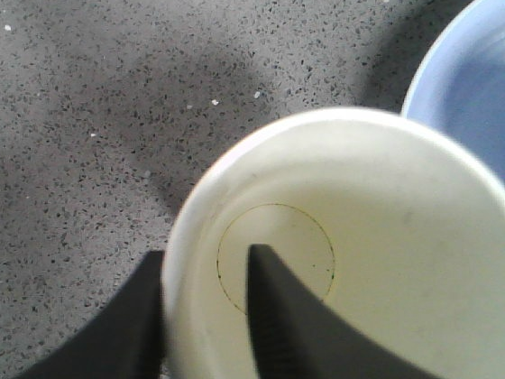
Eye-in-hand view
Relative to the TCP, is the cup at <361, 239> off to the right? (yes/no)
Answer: Yes.
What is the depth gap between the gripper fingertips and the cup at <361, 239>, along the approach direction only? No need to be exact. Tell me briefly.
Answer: Roughly 0.04 meters ahead of the tips.
